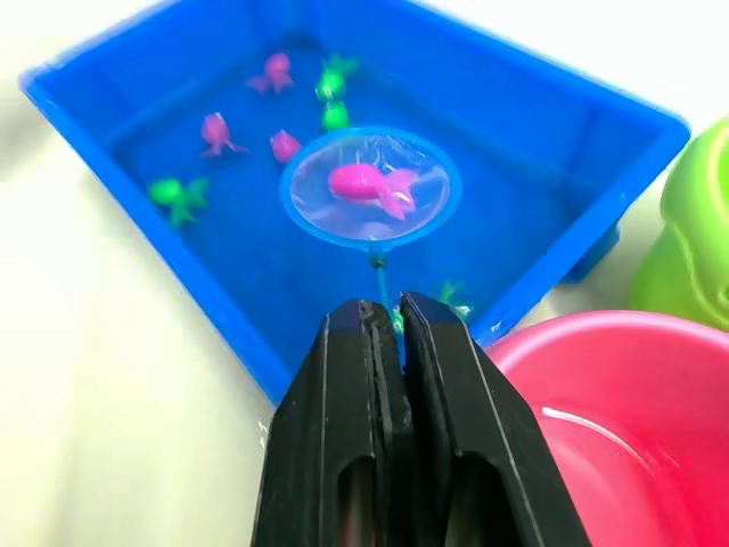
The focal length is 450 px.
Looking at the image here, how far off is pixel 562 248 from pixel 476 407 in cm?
11.7

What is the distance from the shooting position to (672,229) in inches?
6.28

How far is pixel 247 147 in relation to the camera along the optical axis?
0.910 ft

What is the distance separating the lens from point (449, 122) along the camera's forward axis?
26.9 cm

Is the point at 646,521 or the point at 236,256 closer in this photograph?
the point at 646,521

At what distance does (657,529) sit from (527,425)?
0.150 metres

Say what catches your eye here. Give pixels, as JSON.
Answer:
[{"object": "net", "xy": [370, 188]}]

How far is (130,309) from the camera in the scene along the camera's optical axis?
234 millimetres

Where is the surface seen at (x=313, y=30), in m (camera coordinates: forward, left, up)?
(0.314, 0.036, 0.170)

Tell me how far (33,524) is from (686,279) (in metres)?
0.278

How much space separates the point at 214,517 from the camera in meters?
0.182

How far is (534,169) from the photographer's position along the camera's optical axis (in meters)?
0.241

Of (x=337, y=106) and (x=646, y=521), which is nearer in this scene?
(x=646, y=521)

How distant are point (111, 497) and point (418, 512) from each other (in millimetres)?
186

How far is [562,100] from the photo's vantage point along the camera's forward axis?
8.30 inches

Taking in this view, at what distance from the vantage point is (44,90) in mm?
244

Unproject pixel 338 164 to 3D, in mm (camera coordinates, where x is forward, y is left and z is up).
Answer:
(203, 12, 48)

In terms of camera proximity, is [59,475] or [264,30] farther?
[264,30]
